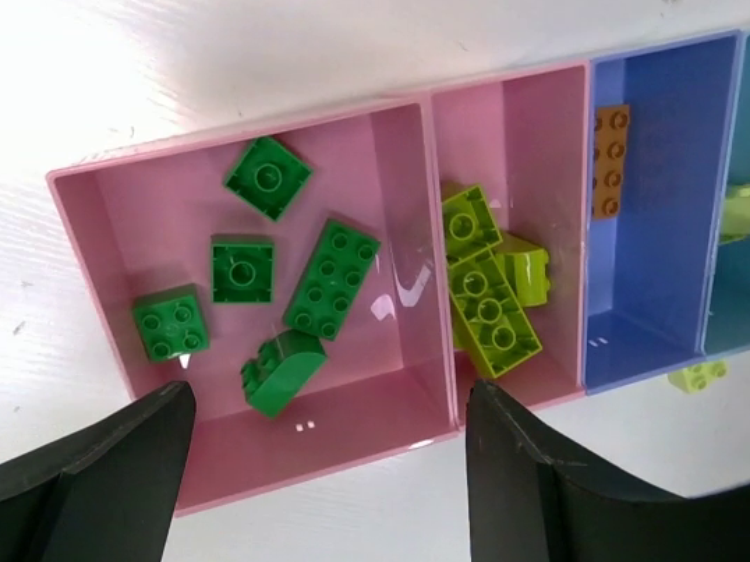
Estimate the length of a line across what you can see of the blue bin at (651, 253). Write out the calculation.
Physical size ≈ 17.1 cm
Opposite edges: (647, 376), (666, 46)
Size in pixels = √((666 - 647)² + (376 - 46)²) = 331 px
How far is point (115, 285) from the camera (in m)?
0.255
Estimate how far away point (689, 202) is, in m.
0.284
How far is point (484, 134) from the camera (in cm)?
30.0
